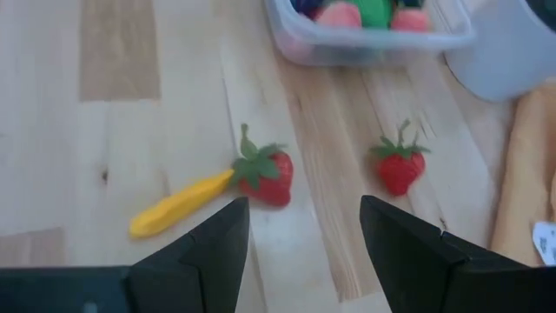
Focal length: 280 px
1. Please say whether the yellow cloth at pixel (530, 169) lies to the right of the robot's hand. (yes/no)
Yes
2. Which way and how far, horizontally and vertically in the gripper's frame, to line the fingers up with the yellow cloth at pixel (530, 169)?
Move 21.3 cm right and 4.1 cm down.
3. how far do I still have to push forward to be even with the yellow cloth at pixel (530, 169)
It's 13.5 cm.
